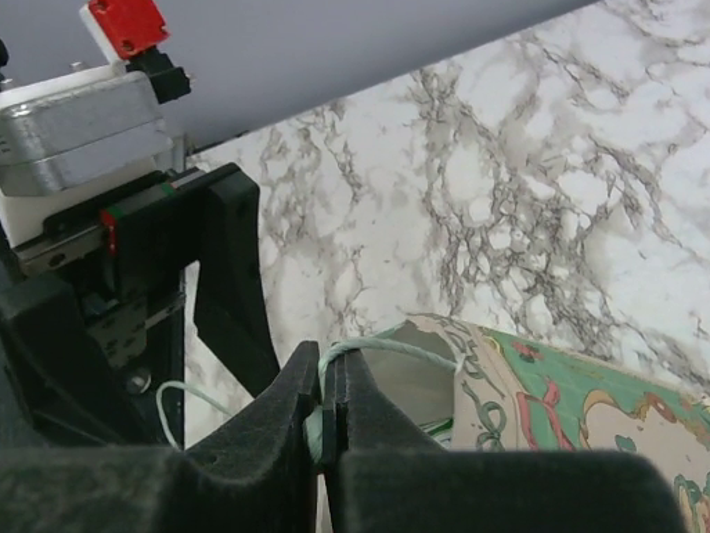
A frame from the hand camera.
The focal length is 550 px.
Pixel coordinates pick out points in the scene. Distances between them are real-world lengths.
I want to know how far pixel column 468, row 57 is from pixel column 483, row 173. Tell me briefly.
Answer: About 193 mm.
Which has the larger distance to the camera, pixel column 504, row 177 or pixel column 443, row 94? Tell me briefly.
Answer: Probably pixel column 443, row 94.
how far away is pixel column 454, row 13 from the camera in this shot
Tell me briefly.
Answer: Maybe 691 mm.
